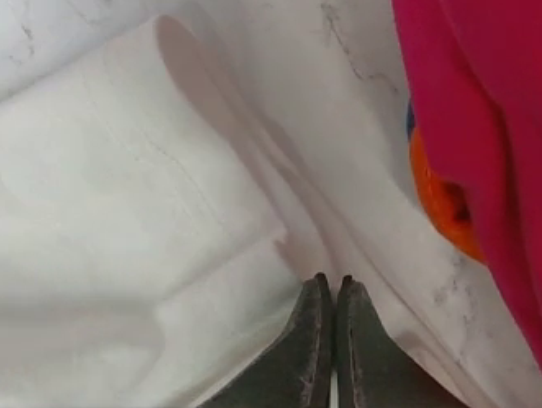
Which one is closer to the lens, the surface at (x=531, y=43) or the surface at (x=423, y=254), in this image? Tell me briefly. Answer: Going with the surface at (x=531, y=43).
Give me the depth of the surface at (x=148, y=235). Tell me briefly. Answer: It's roughly 16.3 cm from the lens.
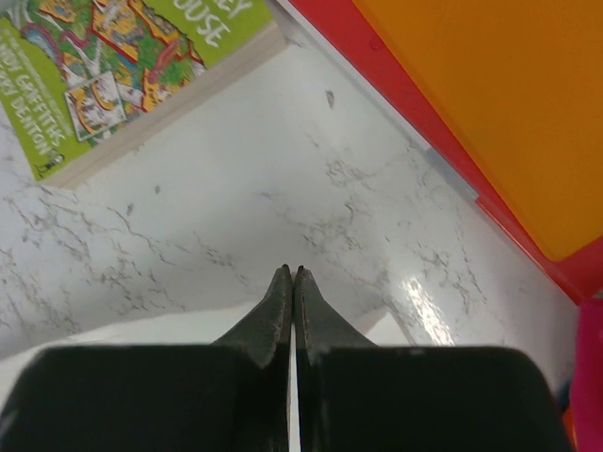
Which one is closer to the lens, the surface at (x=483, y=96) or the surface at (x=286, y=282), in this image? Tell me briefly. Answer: Going with the surface at (x=286, y=282).
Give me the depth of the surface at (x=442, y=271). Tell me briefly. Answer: It's roughly 24.4 cm from the lens.
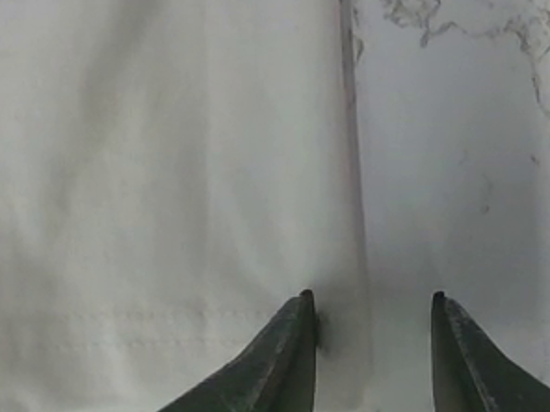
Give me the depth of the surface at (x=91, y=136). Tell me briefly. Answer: It's roughly 16.2 cm from the lens.
